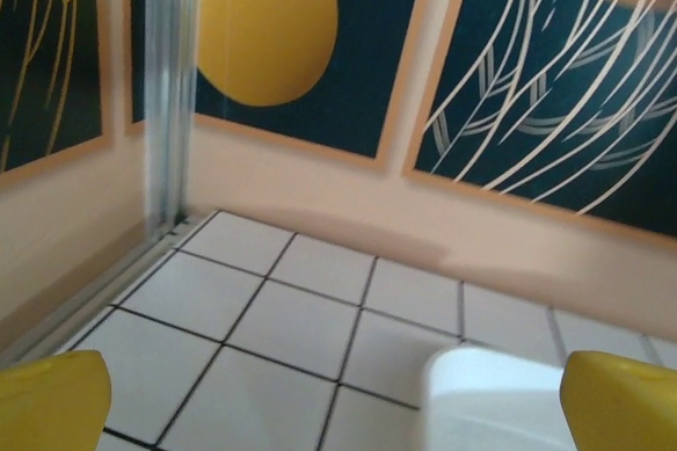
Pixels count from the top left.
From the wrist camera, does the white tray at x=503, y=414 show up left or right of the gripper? Right.
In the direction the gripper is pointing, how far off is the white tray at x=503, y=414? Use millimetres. 170 millimetres.
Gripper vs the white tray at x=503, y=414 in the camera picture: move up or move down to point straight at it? Down.
